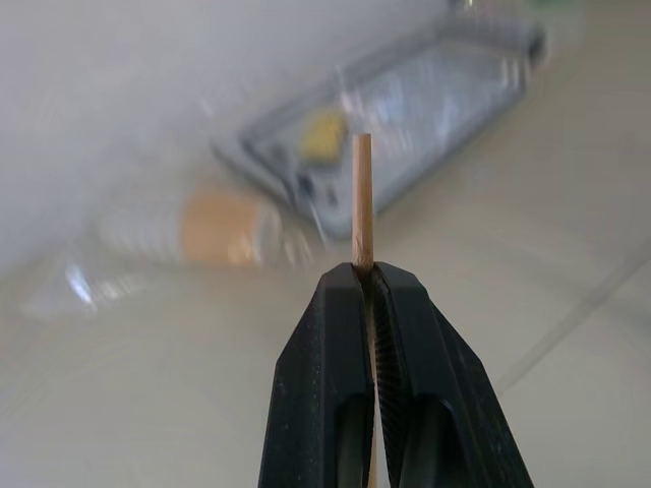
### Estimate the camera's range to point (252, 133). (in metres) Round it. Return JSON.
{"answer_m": 0.41}

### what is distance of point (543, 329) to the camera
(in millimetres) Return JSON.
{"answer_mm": 259}

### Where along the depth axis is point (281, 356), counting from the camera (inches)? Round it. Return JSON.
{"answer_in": 3}

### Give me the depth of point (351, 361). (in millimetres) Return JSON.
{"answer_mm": 63}

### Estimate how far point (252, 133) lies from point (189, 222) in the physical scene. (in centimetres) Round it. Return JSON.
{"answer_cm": 13}

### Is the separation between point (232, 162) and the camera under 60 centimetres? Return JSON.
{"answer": true}

